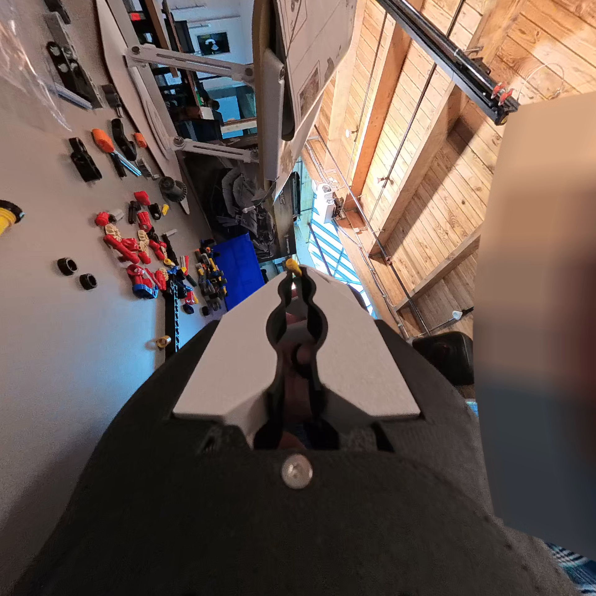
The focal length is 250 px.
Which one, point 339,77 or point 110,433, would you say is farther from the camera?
point 339,77

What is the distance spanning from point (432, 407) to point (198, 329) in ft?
0.93

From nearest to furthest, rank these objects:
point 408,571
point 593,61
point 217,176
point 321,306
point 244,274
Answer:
point 408,571 < point 321,306 < point 244,274 < point 217,176 < point 593,61

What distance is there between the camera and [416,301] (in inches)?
175.63

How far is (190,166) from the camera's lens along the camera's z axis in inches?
24.77

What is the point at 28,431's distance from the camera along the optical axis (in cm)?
7.8

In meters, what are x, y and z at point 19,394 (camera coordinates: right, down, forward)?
(-0.087, 0.030, 0.078)

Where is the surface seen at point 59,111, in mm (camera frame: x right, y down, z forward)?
(-132, -103, 138)

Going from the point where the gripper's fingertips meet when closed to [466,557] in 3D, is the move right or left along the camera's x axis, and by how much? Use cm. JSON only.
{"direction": "right", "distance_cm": 2.6}

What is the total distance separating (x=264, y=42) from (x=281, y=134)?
119mm

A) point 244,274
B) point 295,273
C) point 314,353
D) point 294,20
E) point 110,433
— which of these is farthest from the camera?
point 244,274

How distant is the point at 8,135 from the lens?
103 mm

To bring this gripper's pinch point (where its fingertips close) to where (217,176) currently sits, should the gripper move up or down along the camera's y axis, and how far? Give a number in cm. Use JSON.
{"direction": "up", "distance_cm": 30.7}

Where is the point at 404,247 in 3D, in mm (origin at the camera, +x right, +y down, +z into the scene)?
(1859, -882, 4348)

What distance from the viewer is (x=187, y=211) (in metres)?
0.44

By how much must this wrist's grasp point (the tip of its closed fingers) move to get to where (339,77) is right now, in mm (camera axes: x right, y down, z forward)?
(714, -3783, 4155)

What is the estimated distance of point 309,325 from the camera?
4.24 inches

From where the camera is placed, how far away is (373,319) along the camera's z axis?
9.5 cm

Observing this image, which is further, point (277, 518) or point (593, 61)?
point (593, 61)

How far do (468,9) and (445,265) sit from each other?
8.111 feet

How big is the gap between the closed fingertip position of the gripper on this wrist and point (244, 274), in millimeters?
487

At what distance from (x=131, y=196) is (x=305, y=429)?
256mm

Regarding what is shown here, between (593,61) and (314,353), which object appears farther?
(593,61)

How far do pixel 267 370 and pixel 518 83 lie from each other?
335.3 centimetres

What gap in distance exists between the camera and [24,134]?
0.366ft

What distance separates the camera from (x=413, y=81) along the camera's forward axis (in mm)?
3188

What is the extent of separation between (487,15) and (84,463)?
335.5cm
